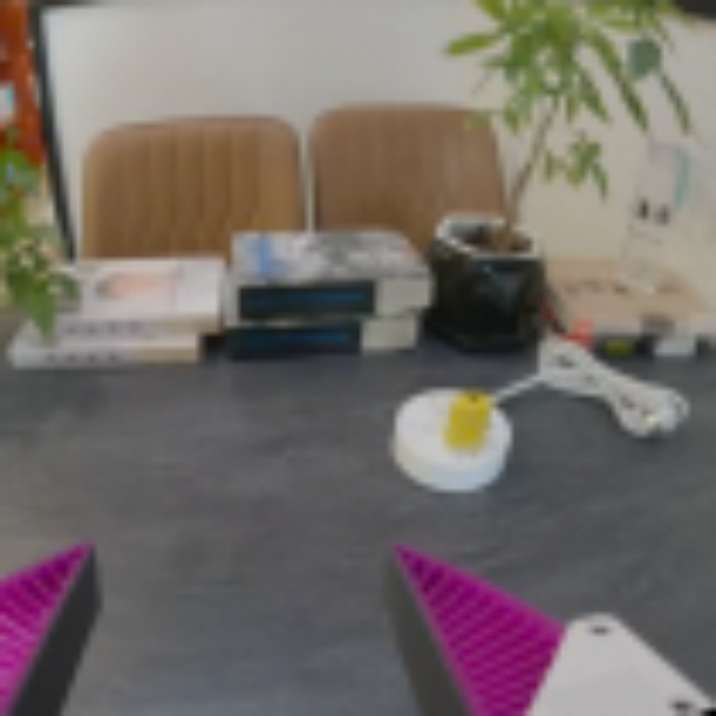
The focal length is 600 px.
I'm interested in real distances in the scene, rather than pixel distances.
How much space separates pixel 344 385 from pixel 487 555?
237 mm

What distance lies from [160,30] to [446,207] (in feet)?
2.965

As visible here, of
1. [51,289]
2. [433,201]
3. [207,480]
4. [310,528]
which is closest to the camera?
[310,528]

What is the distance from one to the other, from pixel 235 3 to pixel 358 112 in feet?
1.993

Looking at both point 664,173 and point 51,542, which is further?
point 664,173

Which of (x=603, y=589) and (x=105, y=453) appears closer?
(x=603, y=589)

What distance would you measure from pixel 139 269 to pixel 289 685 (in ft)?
1.717

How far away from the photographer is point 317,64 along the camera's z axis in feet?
4.864

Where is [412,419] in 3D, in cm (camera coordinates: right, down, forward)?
(4.8, 5.2, 50.7)

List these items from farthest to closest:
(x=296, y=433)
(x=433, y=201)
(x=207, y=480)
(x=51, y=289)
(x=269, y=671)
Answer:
(x=433, y=201), (x=51, y=289), (x=296, y=433), (x=207, y=480), (x=269, y=671)

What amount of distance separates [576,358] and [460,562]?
0.886 ft

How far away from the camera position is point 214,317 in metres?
0.605

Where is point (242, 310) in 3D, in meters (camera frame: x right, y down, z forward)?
(-0.115, -0.048, 0.591)

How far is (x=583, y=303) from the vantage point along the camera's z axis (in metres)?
0.656

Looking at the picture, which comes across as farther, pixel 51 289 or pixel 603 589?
pixel 51 289

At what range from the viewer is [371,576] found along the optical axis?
405 millimetres

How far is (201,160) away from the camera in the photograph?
102.7cm

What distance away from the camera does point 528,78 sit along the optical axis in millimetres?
528

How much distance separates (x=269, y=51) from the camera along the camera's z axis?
1.439m

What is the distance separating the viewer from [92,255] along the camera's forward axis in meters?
1.040

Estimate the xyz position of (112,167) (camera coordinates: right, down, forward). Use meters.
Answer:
(-0.443, -0.353, 0.992)

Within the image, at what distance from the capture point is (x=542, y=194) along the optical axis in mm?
1155

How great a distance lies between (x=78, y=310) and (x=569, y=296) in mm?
556
